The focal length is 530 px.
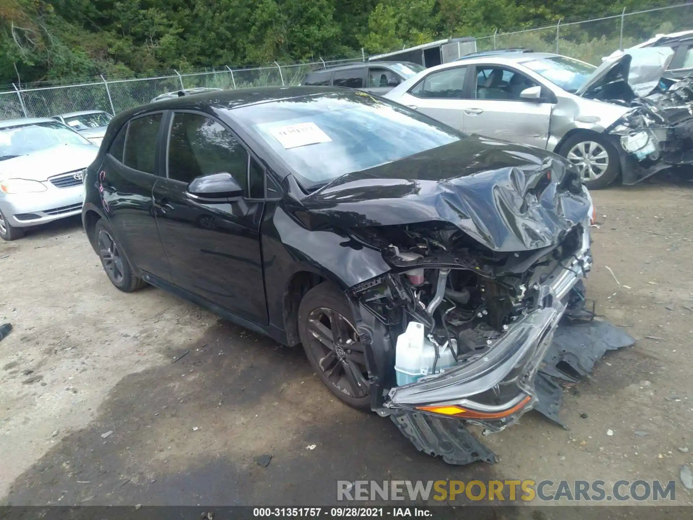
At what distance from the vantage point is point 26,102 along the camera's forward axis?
16859 mm

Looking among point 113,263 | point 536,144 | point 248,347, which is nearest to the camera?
point 248,347

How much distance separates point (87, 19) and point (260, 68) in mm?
10555

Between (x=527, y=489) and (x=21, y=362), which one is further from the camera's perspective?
(x=21, y=362)

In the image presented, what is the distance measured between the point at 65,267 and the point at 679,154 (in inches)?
297

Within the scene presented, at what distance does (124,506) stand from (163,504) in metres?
0.21

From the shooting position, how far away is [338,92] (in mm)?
4219

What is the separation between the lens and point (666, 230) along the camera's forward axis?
17.5 ft

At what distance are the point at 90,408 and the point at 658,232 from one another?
5323 mm

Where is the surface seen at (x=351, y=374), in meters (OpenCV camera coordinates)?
(0.03, 0.67, 3.08)

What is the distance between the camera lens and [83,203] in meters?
5.40

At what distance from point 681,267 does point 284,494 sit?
3.83m

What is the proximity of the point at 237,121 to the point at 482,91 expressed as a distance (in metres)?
5.26

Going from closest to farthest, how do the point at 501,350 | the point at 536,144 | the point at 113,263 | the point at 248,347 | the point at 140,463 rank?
1. the point at 501,350
2. the point at 140,463
3. the point at 248,347
4. the point at 113,263
5. the point at 536,144

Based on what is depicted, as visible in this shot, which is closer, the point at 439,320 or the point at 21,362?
the point at 439,320

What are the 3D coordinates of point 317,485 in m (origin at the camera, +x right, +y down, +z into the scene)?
(-0.15, 1.15, 2.70)

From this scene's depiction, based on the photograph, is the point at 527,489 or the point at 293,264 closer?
the point at 527,489

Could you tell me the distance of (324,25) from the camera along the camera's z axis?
27.7m

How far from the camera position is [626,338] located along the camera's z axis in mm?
3482

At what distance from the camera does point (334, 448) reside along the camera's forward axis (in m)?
2.92

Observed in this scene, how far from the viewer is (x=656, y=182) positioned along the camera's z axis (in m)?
6.94

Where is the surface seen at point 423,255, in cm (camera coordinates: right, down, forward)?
(39, -2, 265)

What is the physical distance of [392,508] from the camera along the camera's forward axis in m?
2.54
